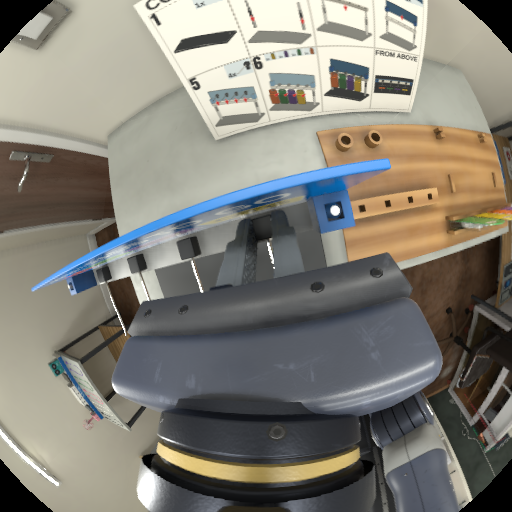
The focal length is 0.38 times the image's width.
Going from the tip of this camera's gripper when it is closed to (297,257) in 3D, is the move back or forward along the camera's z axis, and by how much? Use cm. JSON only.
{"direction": "back", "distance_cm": 5.9}

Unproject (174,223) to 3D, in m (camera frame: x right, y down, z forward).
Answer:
(-0.031, -0.012, 0.070)

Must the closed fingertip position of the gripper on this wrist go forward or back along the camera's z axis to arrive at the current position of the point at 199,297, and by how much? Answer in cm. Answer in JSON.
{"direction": "back", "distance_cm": 8.0}

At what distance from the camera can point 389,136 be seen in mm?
266

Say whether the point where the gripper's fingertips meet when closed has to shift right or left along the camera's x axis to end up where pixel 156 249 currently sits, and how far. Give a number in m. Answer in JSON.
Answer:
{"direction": "left", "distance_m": 0.110}

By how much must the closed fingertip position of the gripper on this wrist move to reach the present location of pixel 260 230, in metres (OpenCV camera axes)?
(-0.003, 0.005, -0.006)

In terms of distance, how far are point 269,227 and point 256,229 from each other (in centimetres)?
1.0

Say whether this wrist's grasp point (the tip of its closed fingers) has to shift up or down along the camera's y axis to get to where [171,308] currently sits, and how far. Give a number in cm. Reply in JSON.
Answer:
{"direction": "down", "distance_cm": 4.6}

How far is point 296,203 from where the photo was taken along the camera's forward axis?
0.483 ft

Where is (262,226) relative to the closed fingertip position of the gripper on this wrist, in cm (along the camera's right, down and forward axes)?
(-0.2, 0.2, -0.7)

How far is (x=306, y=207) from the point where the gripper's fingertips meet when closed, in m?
0.038

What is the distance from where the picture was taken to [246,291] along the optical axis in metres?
0.069

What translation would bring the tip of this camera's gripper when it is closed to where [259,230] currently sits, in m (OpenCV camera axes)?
(-0.004, 0.005, -0.006)

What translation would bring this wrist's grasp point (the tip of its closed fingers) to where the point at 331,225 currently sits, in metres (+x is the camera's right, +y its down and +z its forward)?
(0.041, 0.005, -0.038)

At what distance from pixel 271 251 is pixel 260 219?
27 mm

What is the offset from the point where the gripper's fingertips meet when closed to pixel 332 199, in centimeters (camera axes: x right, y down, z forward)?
(4.1, -1.1, -4.1)

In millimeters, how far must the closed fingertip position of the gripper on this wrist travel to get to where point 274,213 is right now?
15

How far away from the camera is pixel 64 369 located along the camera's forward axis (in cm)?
72.3

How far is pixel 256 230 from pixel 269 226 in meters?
0.010

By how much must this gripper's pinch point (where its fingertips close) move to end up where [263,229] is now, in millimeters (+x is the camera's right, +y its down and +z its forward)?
(-1, 4, -6)
